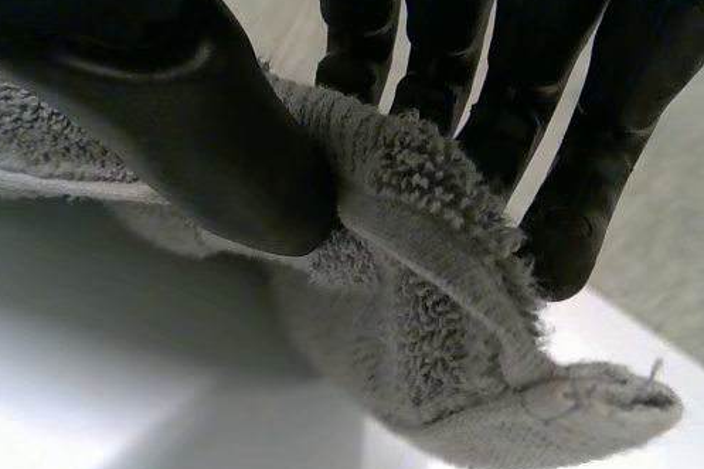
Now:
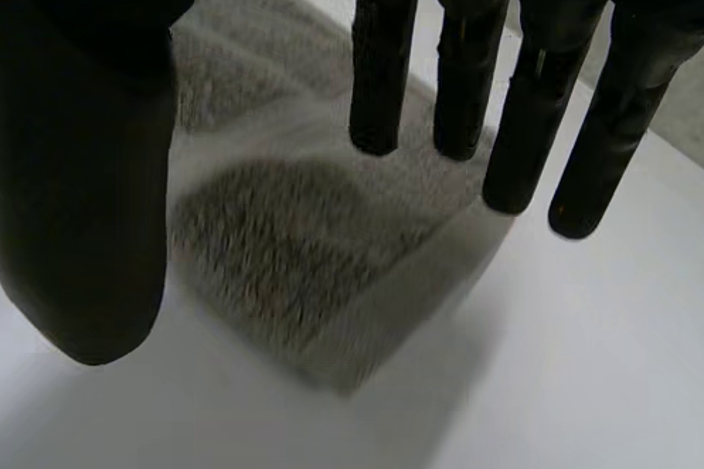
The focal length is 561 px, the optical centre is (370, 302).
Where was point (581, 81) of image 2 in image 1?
hidden
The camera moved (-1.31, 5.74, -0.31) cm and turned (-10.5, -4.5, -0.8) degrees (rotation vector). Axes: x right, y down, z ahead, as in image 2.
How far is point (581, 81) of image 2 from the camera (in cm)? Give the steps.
Same point in image 1: hidden, so can't triangulate
Depth by eye ≈ 60.6 cm
